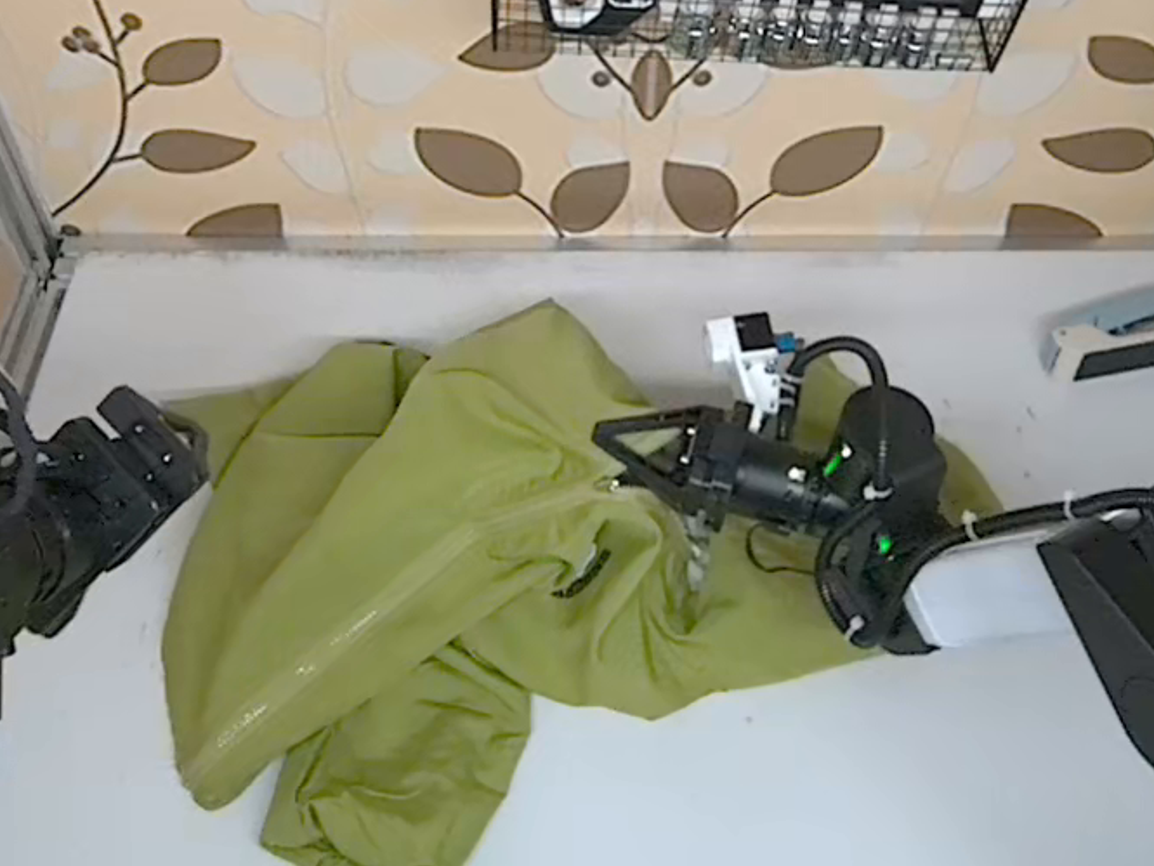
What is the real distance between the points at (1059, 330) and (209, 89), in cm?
77.3
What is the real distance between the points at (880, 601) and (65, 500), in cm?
47.5
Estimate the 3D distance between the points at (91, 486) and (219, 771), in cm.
32.7
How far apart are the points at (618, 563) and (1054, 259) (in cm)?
58.7
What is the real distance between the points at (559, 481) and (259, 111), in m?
0.481
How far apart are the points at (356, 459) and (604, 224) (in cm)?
42.5
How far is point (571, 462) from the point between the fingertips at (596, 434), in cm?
3.1
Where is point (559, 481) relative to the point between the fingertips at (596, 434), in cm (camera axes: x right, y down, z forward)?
-2.5, 3.4, 2.0
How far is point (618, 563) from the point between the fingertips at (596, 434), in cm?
9.5
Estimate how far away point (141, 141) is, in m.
1.178
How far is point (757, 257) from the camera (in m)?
1.242
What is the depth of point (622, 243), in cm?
126.8
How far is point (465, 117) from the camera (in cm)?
114.3
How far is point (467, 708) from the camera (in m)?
0.927
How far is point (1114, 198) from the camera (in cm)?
123.0
